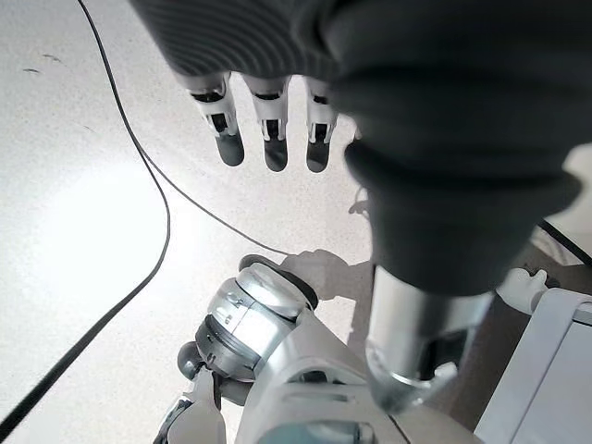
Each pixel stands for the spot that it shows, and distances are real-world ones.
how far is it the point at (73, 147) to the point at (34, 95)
12.6 cm

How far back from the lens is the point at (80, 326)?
56.1 cm

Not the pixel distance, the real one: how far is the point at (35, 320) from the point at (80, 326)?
7.9 cm

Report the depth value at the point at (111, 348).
57.0 cm

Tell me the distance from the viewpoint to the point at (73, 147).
58.1 cm

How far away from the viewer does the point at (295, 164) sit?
66.6 cm

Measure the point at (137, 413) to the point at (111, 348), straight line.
14.0 cm

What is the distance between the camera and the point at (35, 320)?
54.6 cm

